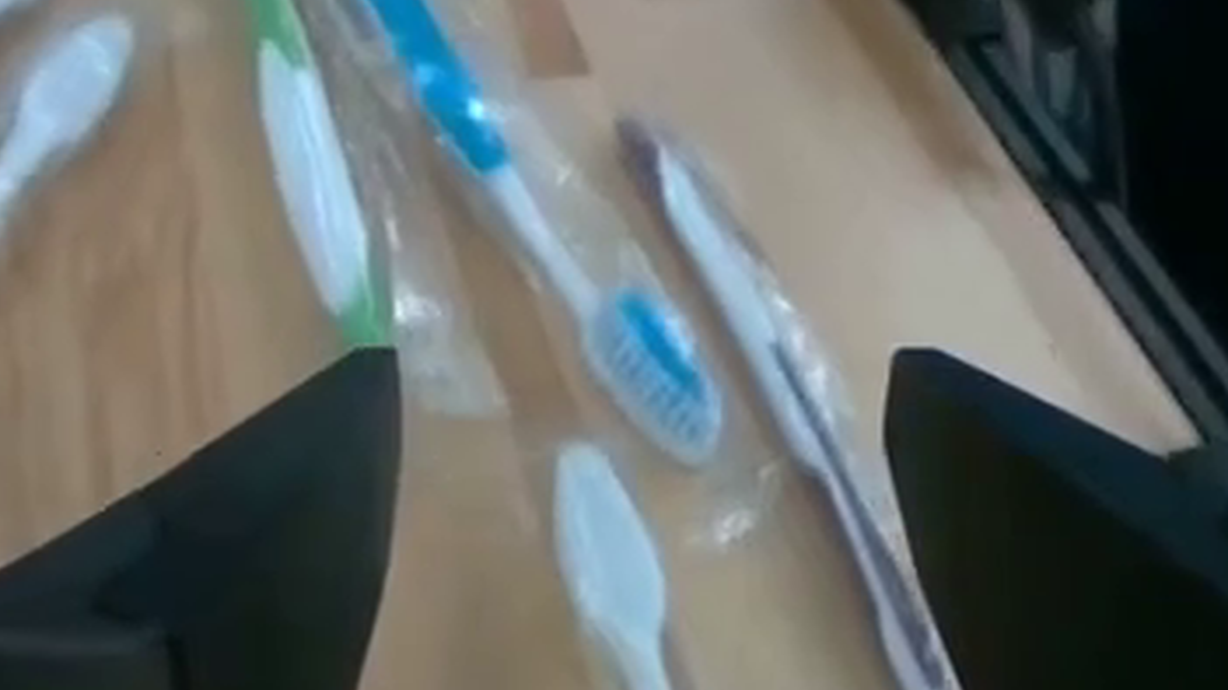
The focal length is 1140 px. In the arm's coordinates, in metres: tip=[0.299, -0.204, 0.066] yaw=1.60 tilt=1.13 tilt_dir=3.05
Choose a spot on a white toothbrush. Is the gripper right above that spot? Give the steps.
White toothbrush: at (607, 579)
Where the gripper would land: (508, 680)
Gap right in the picture: about 0.011 m
Gap up in the picture: about 0.012 m
Picture right, in the arm's axes = (cos(yaw), sin(yaw)) = (cos(1.60), sin(1.60)) = (-0.029, 1.000)
Picture up, in the arm's axes = (-sin(yaw), cos(yaw)) = (-1.000, -0.029)
Move = gap right * picture right + gap up * picture up = 0.011 * (-0.029, 1.000) + 0.012 * (-1.000, -0.029) = (-0.012, 0.011) m
New position = tip + move = (0.299, -0.204) + (-0.012, 0.011) = (0.287, -0.193) m
Distance to move = sqrt((-0.012)^2 + 0.011^2) = 0.016 m
Lined up (within 0.02 m)? 0.016 < 0.02, so yes
